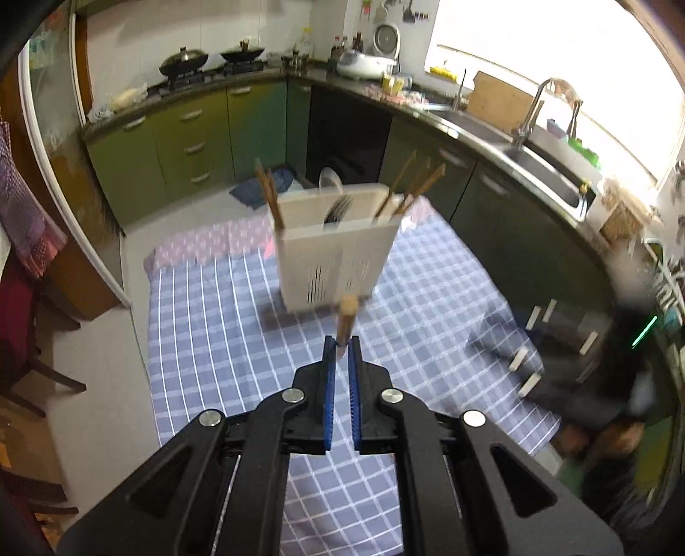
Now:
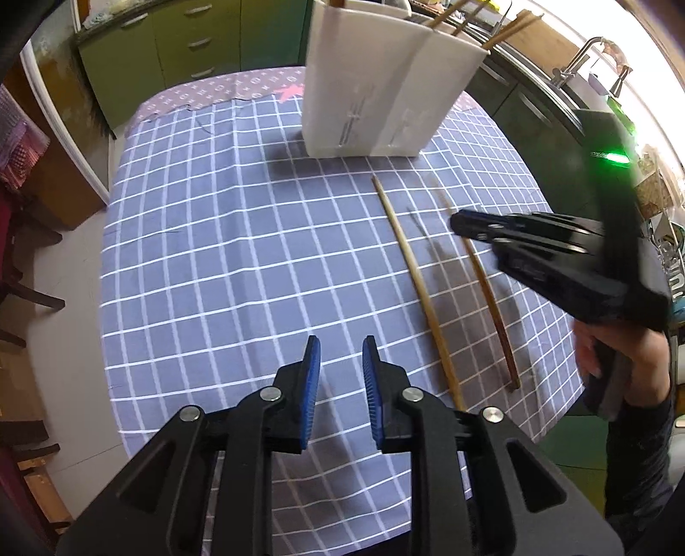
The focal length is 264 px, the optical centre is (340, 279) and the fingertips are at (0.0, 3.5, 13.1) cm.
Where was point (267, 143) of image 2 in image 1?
[258, 298]
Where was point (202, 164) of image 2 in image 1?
[213, 316]
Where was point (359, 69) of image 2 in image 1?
[307, 264]
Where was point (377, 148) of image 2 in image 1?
[337, 297]
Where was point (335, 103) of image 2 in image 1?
[298, 284]
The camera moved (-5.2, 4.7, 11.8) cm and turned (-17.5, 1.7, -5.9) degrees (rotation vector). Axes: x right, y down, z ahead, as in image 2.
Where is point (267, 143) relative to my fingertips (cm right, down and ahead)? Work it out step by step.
Match in image 1: (258, 298)
Lens distortion: too large to triangulate
Estimated depth ≈ 24.5 cm
Right of the camera ≈ -7.7 cm
Down from the camera ≈ -14.5 cm
From the fingertips = (right, down, depth) − fingertips = (-7.7, -14.5, 24.5) − (0.0, 3.5, 13.1) = (-7.7, -18.0, 11.4) cm
Would closing now pinch that exact spot? no
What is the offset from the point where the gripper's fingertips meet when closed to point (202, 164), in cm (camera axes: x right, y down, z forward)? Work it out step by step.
Match in image 1: (213, 316)
Lens distortion: too large to triangulate
Estimated depth ≈ 22.3 cm
Right of the camera ≈ -14.0 cm
Down from the camera ≈ -11.7 cm
From the fingertips = (right, down, depth) − fingertips = (-14.0, -11.7, 22.3) − (0.0, 3.5, 13.1) = (-14.0, -15.2, 9.2) cm
Would closing now pinch that exact spot? no
